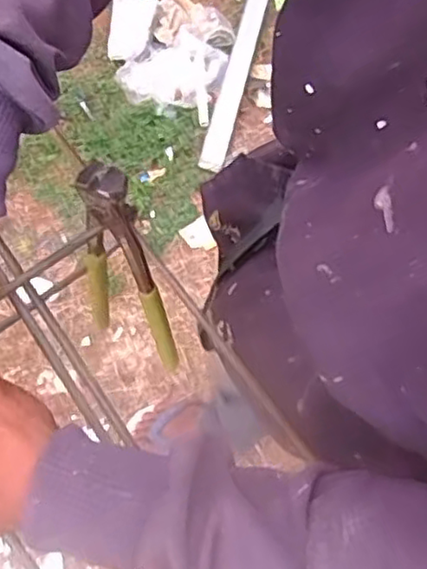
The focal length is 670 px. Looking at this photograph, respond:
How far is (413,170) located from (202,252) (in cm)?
125.2

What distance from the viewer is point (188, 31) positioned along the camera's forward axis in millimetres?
1743

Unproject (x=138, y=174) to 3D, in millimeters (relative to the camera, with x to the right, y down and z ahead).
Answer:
(-180, -270, 1589)

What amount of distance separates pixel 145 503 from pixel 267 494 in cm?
5.5

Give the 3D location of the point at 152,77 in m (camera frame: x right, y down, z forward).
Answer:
(-0.157, -0.542, 1.684)

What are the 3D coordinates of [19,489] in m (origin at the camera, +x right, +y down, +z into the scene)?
(-0.090, 0.094, 0.330)

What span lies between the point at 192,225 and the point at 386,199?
49.30 inches

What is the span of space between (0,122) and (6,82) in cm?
2.1

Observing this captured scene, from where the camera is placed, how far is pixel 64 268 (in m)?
1.491

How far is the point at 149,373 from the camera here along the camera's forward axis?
1365 millimetres

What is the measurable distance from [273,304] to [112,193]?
0.402 feet

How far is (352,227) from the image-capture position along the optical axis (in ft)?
0.947

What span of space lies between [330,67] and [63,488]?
23.1 cm

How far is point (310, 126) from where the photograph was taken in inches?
13.58

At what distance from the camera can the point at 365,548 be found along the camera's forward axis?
286mm

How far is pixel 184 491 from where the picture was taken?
31.6 centimetres

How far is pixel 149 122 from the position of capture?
5.423ft

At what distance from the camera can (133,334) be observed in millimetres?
1407
